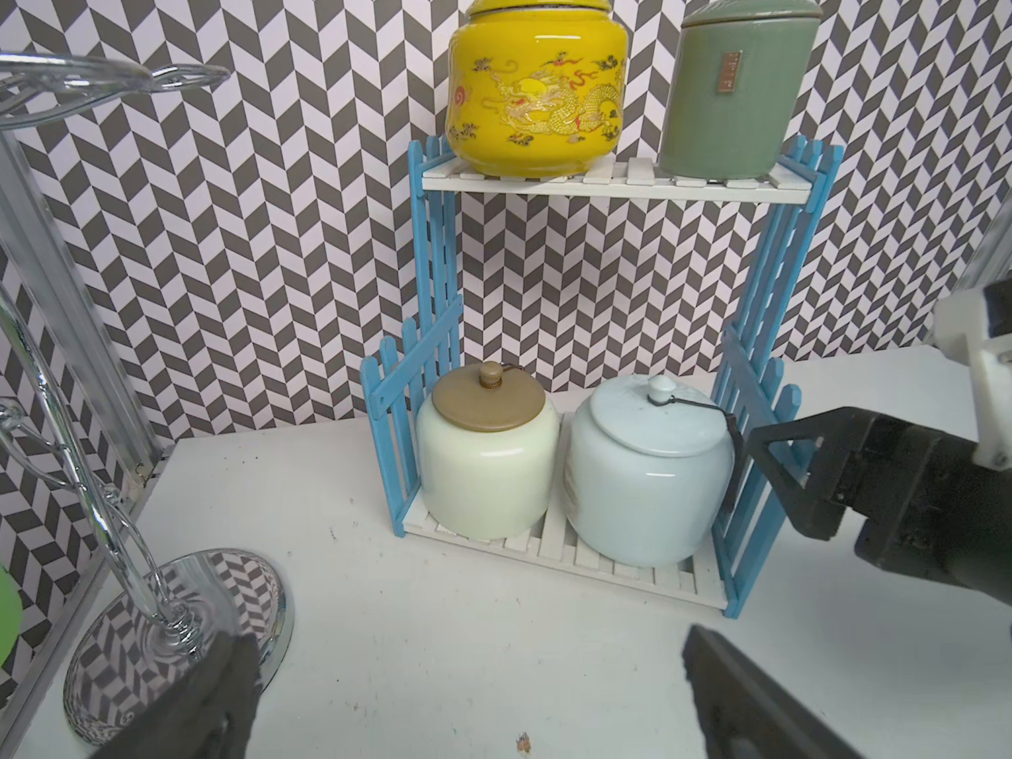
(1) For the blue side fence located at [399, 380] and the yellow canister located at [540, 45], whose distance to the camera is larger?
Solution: The blue side fence
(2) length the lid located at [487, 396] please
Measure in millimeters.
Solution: 99 mm
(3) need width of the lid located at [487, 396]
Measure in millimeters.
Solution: 62 mm
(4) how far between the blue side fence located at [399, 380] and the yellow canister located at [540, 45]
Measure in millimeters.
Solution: 236 mm
